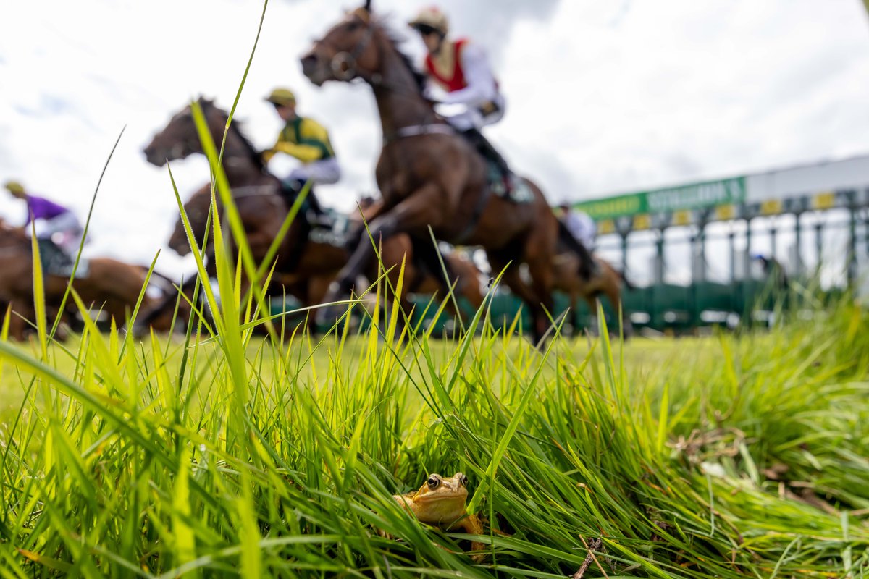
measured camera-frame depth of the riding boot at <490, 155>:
13.2 feet
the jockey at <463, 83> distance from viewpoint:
13.9 feet
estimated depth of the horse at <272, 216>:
13.7 feet
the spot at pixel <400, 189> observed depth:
12.1 feet
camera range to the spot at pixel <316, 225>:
15.2 feet
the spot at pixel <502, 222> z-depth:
13.6 feet
